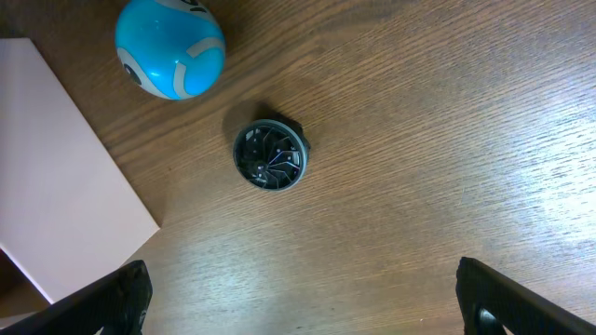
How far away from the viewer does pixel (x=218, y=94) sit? 22cm.
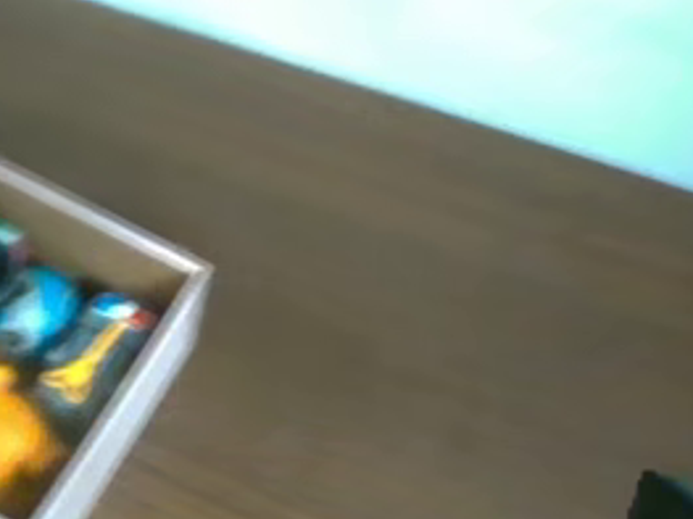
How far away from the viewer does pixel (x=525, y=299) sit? 69cm.
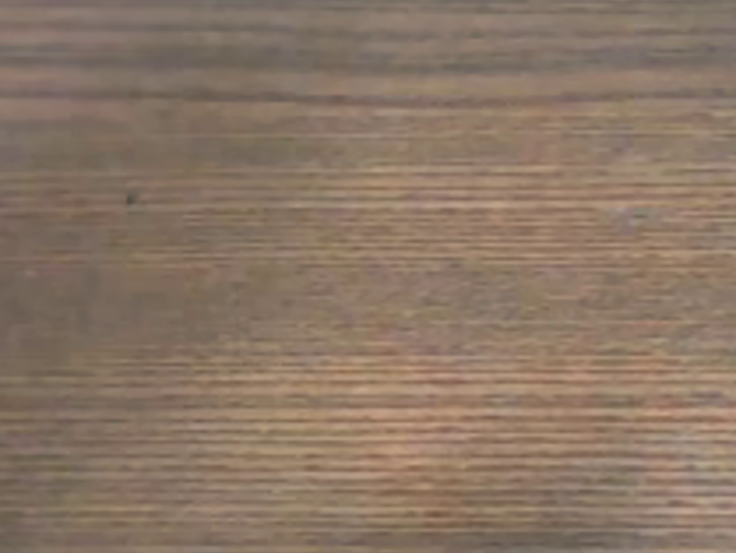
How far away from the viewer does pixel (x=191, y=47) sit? 27cm.
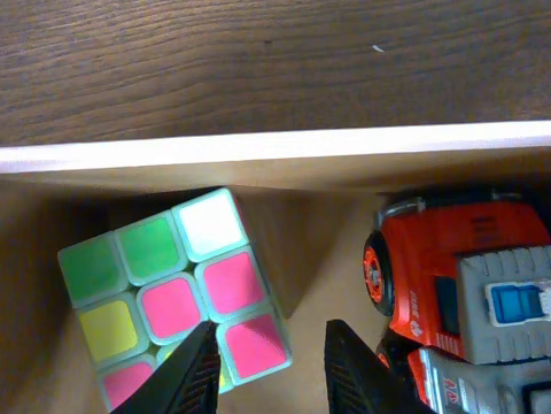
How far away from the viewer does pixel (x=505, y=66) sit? 18cm.
